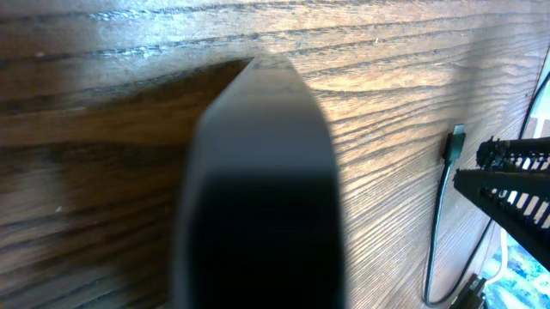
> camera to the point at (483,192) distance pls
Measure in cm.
18.5 cm.
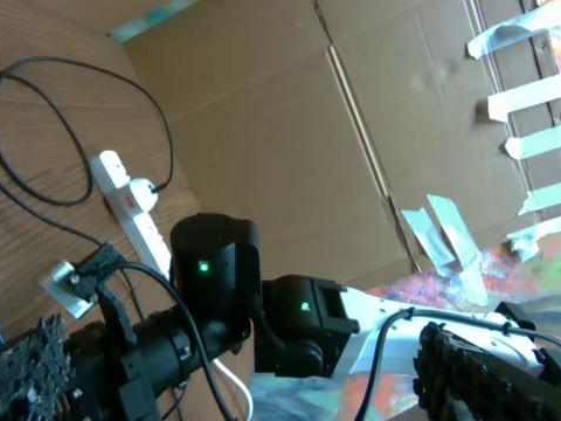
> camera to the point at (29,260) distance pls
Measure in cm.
35.8 cm.
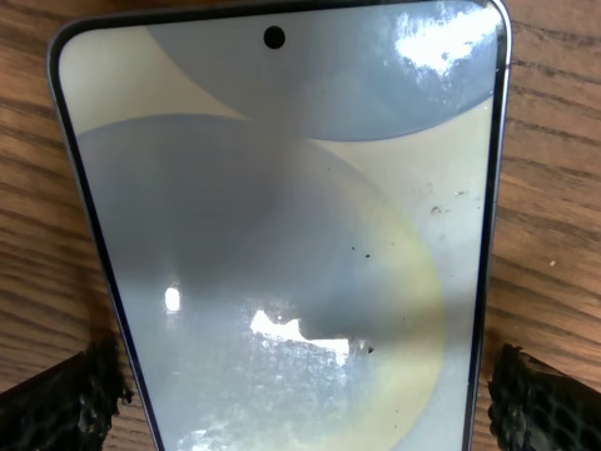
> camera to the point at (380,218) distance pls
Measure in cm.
7.9 cm.
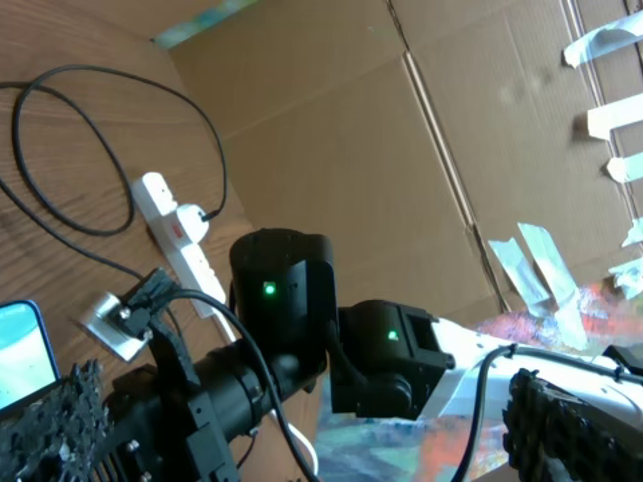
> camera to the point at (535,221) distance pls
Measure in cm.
91.9 cm.
